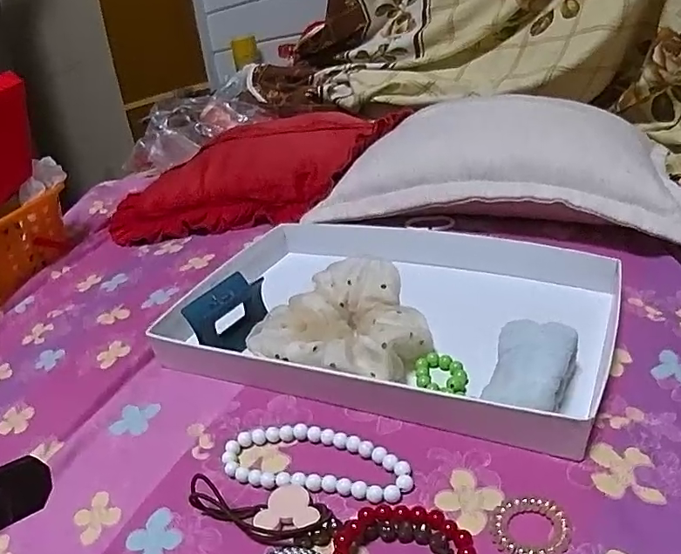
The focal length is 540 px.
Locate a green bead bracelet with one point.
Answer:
[439,372]

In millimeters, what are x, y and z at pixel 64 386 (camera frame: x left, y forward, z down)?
(252, 440, 82)

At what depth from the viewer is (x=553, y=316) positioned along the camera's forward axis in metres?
0.405

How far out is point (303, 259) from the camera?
1.844 ft

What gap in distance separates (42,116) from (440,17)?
1.445m

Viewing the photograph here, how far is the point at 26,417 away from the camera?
41.0 cm

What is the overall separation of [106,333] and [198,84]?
1147 mm

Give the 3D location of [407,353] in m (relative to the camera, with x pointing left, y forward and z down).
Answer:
(-0.045, 0.353, 0.051)

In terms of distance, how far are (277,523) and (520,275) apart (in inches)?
12.14

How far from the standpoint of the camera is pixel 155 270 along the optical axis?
62.6 centimetres

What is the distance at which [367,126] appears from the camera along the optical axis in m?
0.713

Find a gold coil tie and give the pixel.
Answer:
[528, 528]

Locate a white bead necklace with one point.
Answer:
[317,462]

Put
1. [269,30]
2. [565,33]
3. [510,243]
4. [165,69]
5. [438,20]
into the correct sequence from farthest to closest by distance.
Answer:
1. [165,69]
2. [269,30]
3. [438,20]
4. [565,33]
5. [510,243]

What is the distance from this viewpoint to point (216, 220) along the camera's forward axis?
68.4 cm

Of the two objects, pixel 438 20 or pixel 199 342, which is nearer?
pixel 199 342

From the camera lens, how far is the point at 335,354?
34.7cm

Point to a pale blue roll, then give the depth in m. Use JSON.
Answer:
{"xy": [533, 359], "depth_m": 0.299}

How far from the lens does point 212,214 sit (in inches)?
27.35

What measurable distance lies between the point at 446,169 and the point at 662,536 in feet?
1.382

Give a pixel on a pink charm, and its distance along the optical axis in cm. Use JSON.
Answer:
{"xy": [287, 510], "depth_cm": 26.7}

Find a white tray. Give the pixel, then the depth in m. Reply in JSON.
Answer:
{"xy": [383, 397], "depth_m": 0.318}

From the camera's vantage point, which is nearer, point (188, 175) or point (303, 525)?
point (303, 525)
